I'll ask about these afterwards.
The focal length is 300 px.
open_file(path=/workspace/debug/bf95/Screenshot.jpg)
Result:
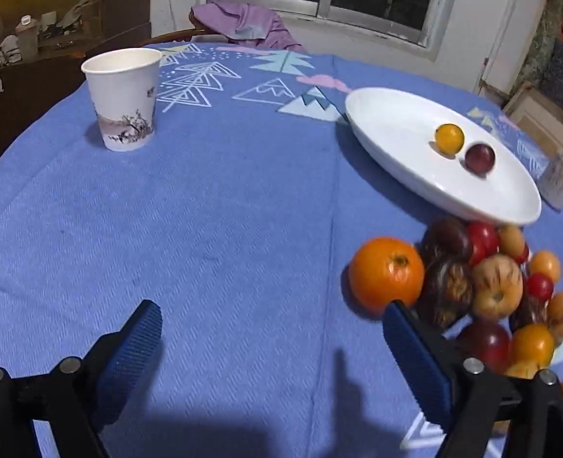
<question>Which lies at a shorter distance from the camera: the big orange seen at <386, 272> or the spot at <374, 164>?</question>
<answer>The big orange seen at <386, 272> is closest.</answer>
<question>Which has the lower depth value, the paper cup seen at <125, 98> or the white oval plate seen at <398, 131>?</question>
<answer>The nearer one is the paper cup.</answer>
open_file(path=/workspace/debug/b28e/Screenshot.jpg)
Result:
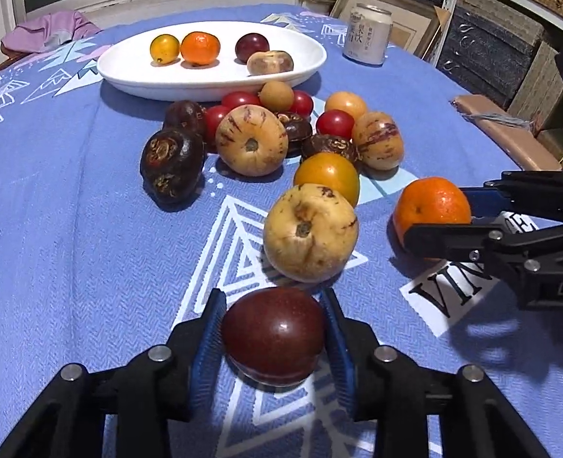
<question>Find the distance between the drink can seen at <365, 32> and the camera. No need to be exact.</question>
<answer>Looks like 34 centimetres.</answer>
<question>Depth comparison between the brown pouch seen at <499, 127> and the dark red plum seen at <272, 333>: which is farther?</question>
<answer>The brown pouch is further.</answer>
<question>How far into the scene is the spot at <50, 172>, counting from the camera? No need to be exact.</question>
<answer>Estimated at 18 centimetres.</answer>
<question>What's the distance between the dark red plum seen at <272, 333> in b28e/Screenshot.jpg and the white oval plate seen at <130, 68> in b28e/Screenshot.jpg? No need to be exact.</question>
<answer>It comes to 33 centimetres.</answer>
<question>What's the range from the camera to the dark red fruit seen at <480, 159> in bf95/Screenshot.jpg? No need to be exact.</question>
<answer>The camera is 28 centimetres from the dark red fruit seen at <480, 159> in bf95/Screenshot.jpg.</answer>
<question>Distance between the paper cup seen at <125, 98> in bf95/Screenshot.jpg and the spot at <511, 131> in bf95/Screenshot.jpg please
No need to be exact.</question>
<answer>roughly 68 centimetres</answer>
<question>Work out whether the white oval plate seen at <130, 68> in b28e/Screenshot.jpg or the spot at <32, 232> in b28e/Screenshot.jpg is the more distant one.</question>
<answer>It would be the white oval plate seen at <130, 68> in b28e/Screenshot.jpg.</answer>
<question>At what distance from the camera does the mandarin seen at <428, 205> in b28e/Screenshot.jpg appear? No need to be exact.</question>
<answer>The camera is 14 centimetres from the mandarin seen at <428, 205> in b28e/Screenshot.jpg.</answer>
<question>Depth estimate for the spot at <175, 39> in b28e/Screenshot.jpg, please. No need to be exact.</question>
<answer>28 centimetres or so.</answer>
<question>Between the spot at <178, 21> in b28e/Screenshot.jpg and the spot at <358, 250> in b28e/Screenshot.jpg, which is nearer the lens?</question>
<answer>Pretty sure it's the spot at <358, 250> in b28e/Screenshot.jpg.</answer>
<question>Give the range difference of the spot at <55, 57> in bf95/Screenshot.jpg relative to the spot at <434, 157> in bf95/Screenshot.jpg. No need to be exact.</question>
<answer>The spot at <55, 57> in bf95/Screenshot.jpg is 36 centimetres farther back.</answer>
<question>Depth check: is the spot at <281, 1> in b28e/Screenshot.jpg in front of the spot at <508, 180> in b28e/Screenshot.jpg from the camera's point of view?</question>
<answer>No.</answer>
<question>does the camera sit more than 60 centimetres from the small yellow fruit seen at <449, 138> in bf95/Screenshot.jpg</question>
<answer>No.</answer>
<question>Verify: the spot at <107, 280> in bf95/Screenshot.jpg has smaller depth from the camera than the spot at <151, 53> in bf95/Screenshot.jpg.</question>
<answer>Yes.</answer>
